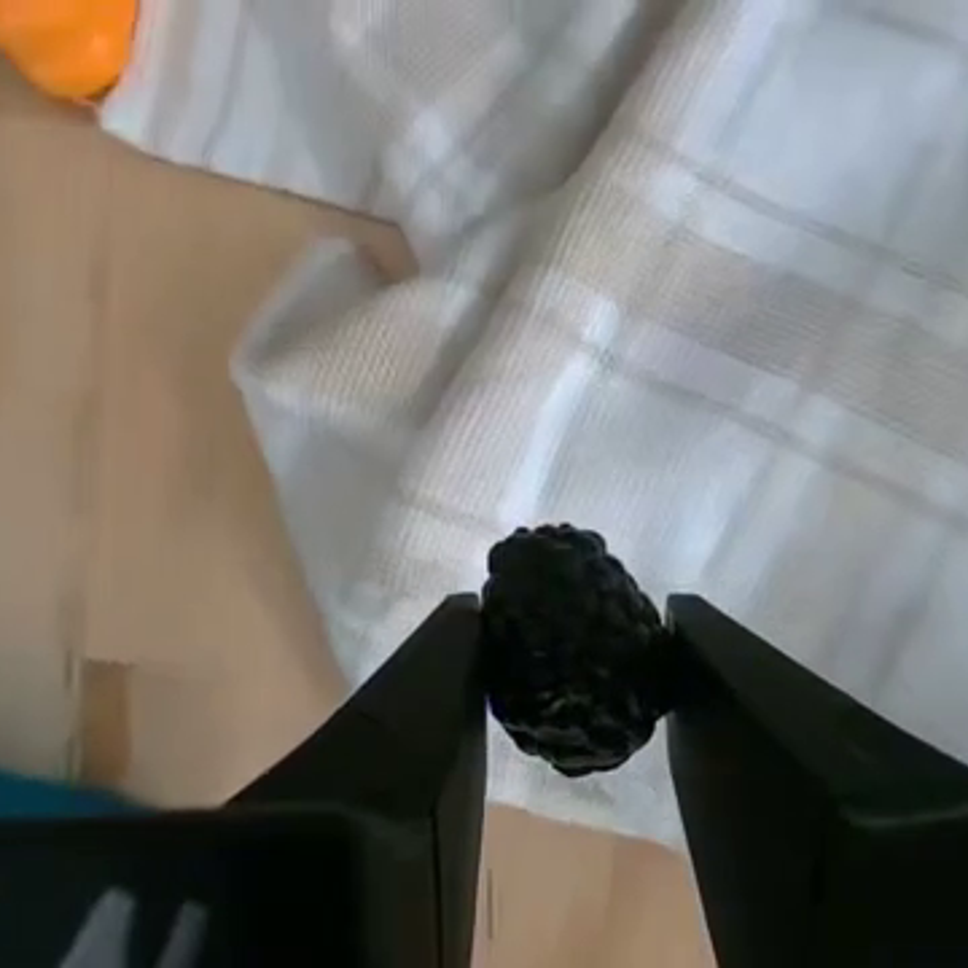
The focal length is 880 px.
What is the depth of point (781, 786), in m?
0.067
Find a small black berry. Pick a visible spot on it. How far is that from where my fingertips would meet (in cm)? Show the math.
Where the fingertips would meet: at (586, 631), depth ~ 10.9 cm
Small black berry: at (571, 641), depth ~ 9.6 cm
Forward = object depth - fingertip depth = 9.6 - 10.9 = -1.3 cm
Right of the fingertips ~ -0.3 cm
Down from the fingertips ~ -0.1 cm
Straight-line distance = sqrt(forward**2 + right**2 + down**2) = sqrt((-1.3)**2 + (-0.3)**2 + (-0.1)**2) = 1.3 cm
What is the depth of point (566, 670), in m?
0.095
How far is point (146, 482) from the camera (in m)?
0.206
